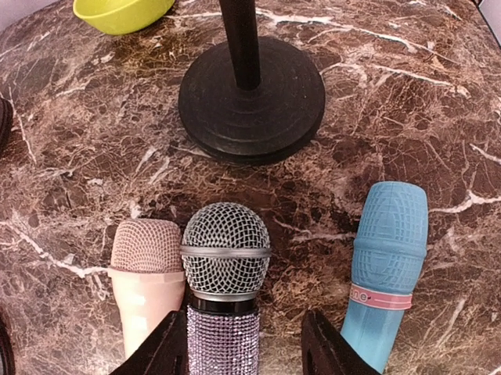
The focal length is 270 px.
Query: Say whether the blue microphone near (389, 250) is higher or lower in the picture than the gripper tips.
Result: higher
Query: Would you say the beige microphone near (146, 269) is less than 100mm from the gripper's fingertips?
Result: yes
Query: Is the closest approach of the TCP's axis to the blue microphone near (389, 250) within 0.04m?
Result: no
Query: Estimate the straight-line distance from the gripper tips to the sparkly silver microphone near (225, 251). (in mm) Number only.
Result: 42
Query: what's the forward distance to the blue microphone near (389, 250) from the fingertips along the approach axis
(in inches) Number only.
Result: 1.5
